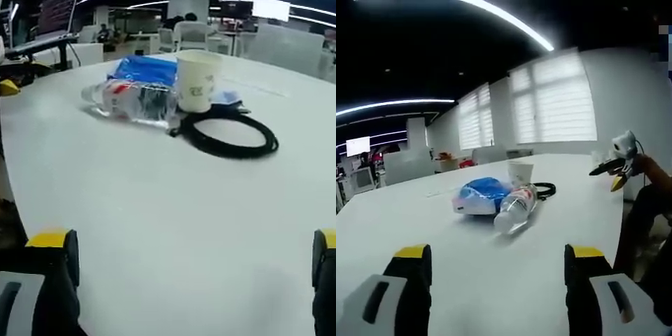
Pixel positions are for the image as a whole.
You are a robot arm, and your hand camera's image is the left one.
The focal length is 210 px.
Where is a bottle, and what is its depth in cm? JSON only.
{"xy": [128, 104], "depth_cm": 30.4}
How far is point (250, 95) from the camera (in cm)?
50.8
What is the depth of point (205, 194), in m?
0.20
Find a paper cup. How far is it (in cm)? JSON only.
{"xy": [197, 81], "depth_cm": 28.6}
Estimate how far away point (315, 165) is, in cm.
25.4
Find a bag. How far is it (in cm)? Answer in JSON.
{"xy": [145, 69], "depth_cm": 38.0}
